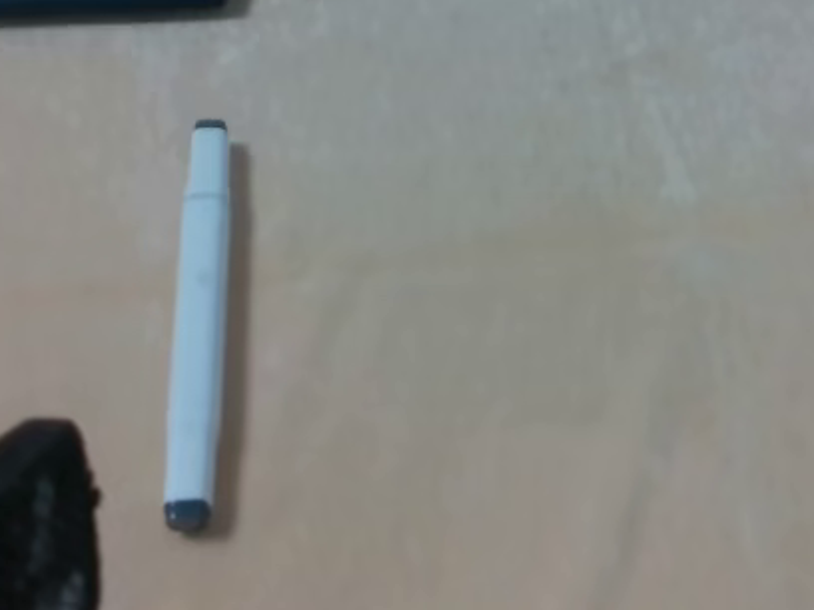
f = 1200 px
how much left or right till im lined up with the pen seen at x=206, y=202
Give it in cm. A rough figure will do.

Around 11 centimeters to the left.

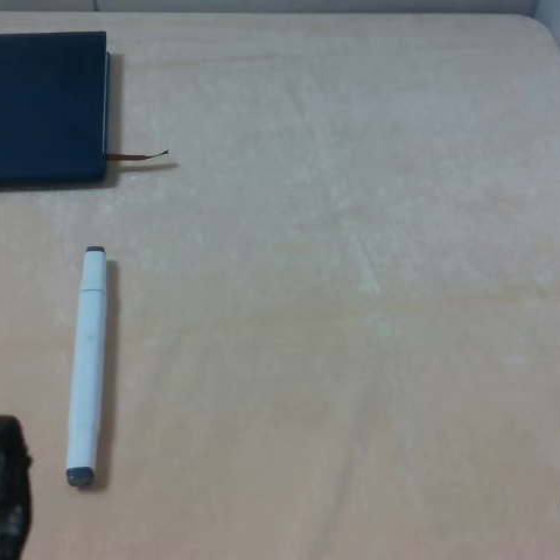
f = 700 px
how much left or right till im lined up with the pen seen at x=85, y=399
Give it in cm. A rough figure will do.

Around 10 centimeters to the left.

